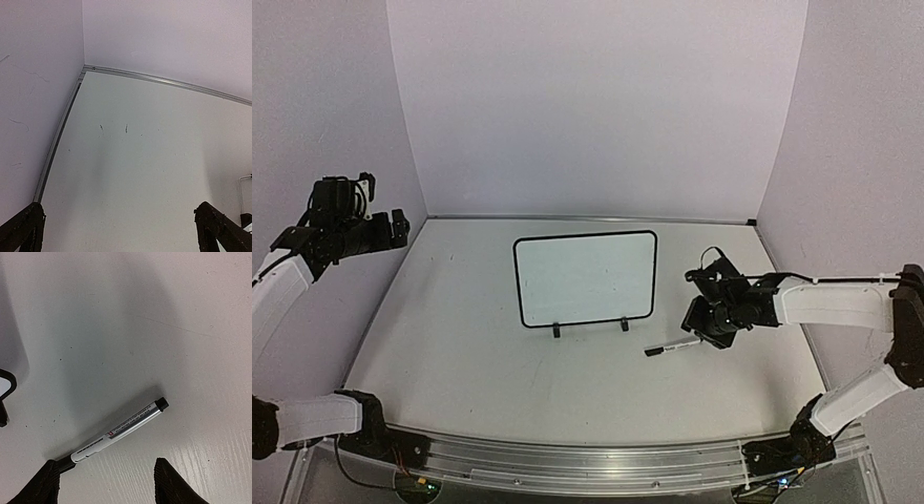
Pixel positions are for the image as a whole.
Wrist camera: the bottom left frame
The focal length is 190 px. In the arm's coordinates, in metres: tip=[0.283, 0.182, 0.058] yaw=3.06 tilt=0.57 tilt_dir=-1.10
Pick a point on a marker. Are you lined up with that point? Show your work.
Marker: pixel (119, 429)
Spot straight below the gripper: (133, 433)
Error right in the picture ≈ -0.011 m
Error up in the picture ≈ 0.004 m
Picture right, in the arm's axes = (cos(yaw), sin(yaw)) = (cos(3.06), sin(3.06)) = (-0.997, 0.082)
Picture up, in the arm's axes = (-sin(yaw), cos(yaw)) = (-0.082, -0.997)
Move = error right × picture right + error up × picture up = -0.011 × (-0.997, 0.082) + 0.004 × (-0.082, -0.997) = (0.011, -0.005) m
Goal = tip + move = (0.283, 0.182) + (0.011, -0.005) = (0.294, 0.177) m
Length of the move = √(0.011² + (-0.005)²) = 0.012 m
Lined up (within 0.02 m)? 0.012 < 0.02, so yes
